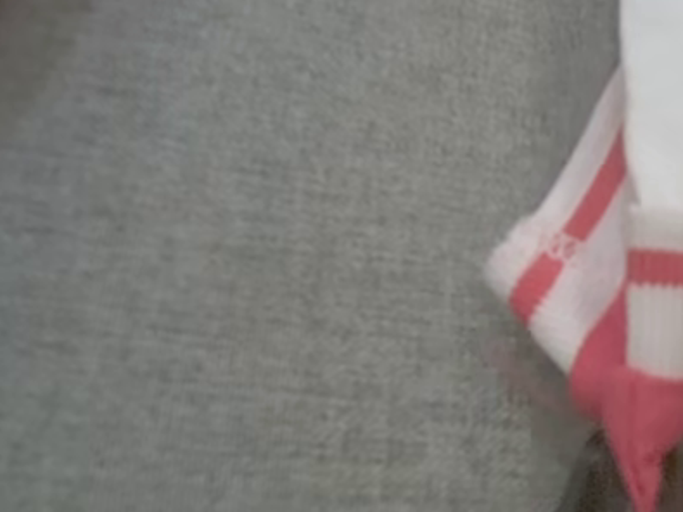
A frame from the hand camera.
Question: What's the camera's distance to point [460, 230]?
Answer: 11.8 cm

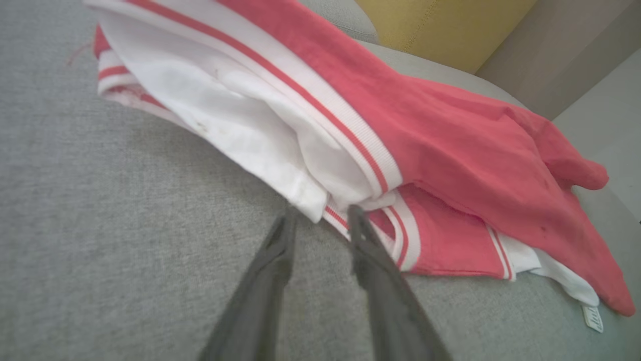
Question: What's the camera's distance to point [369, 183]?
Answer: 11.1 cm

